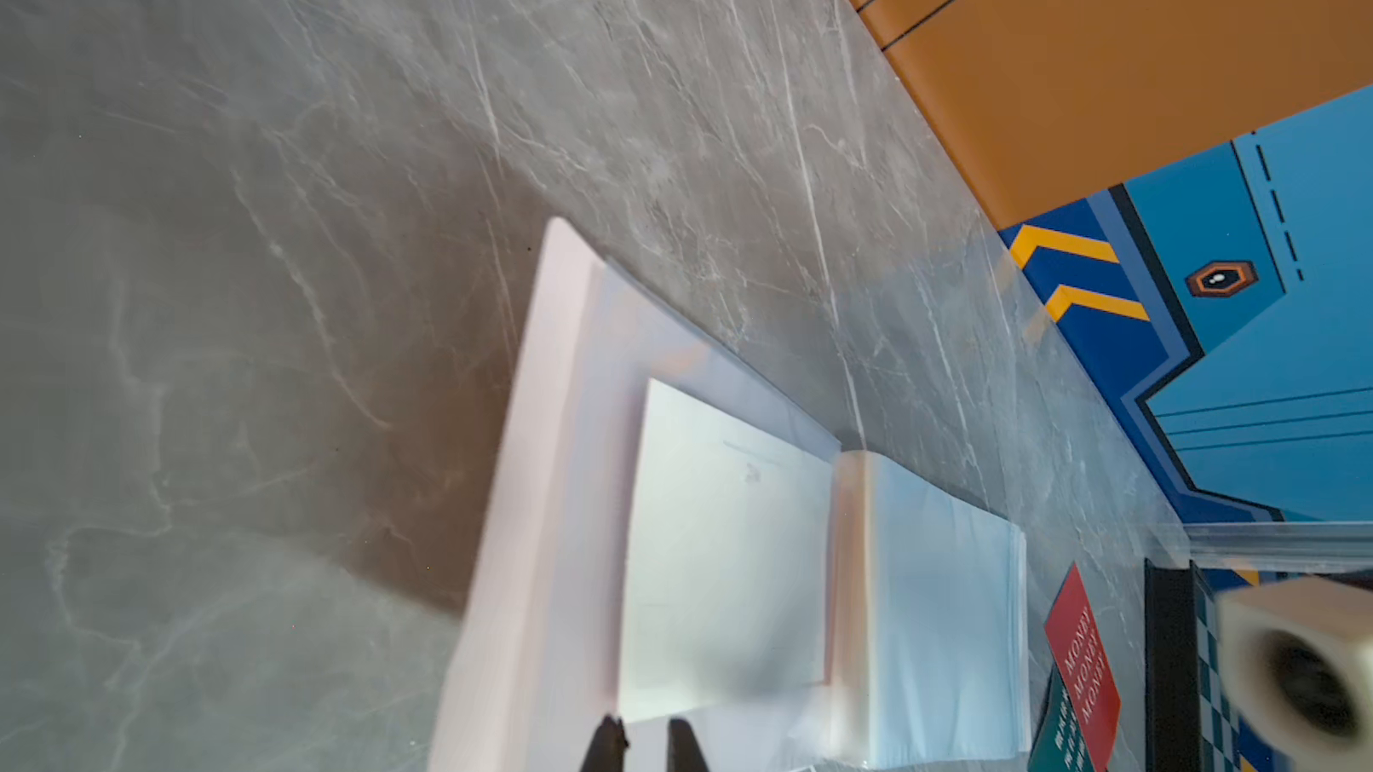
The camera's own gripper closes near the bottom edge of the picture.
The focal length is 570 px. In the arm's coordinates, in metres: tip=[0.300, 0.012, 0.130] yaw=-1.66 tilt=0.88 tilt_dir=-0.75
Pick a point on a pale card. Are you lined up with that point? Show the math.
Pale card: pixel (723, 545)
Spot straight below the gripper: (438, 652)
Error right in the picture ≈ 0.121 m
Error up in the picture ≈ 0.031 m
Picture right, in the arm's axes = (cos(yaw), sin(yaw)) = (cos(-1.66), sin(-1.66)) = (-0.089, -0.996)
Picture up, in the arm's axes = (-sin(yaw), cos(yaw)) = (0.996, -0.089)
Move = error right * picture right + error up * picture up = 0.121 * (-0.089, -0.996) + 0.031 * (0.996, -0.089) = (0.020, -0.123) m
Target = tip + move = (0.300, 0.012) + (0.020, -0.123) = (0.320, -0.111) m
Length of the move = sqrt(0.020^2 + (-0.123)^2) = 0.125 m
Lined up (within 0.02 m)? 0.125 >= 0.02, so no
